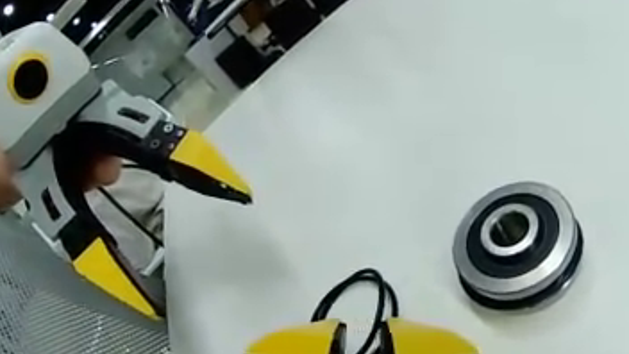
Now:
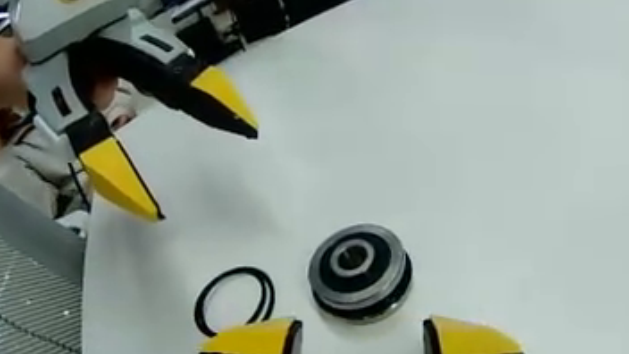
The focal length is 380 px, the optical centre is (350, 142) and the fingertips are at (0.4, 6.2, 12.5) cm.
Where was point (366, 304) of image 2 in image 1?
[539, 288]
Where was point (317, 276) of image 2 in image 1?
[465, 260]
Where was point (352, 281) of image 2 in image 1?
[516, 260]
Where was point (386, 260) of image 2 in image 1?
[554, 226]
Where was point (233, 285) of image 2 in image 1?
[347, 296]
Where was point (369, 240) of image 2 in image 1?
[526, 203]
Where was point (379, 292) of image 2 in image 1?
[554, 269]
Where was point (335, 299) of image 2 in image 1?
[492, 288]
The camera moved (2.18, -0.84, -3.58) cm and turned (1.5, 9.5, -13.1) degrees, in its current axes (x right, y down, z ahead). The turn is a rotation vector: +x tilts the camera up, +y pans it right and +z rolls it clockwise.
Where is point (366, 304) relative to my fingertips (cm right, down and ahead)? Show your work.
Match in image 1: (539, 288)
Lens distortion: too large to triangulate
Estimated depth: about 13.7 cm
Right of the camera: about 0.6 cm
Down from the camera: about 6.3 cm
From the fingertips = (right, down, depth) - fingertips = (0.6, 6.3, 13.7) - (0.4, 6.2, 12.5) = (0.2, 0.1, 1.2) cm
Between the fingers? maybe
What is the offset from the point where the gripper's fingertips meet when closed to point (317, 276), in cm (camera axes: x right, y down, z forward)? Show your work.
Match in image 1: (465, 260)
Lens distortion: too large to triangulate
Estimated depth: about 15.2 cm
Right of the camera: about -1.4 cm
Down from the camera: about 5.6 cm
From the fingertips = (right, down, depth) - fingertips = (-1.4, 5.6, 15.2) - (0.4, 6.2, 12.5) = (-1.8, -0.6, 2.7) cm
Between the fingers? no
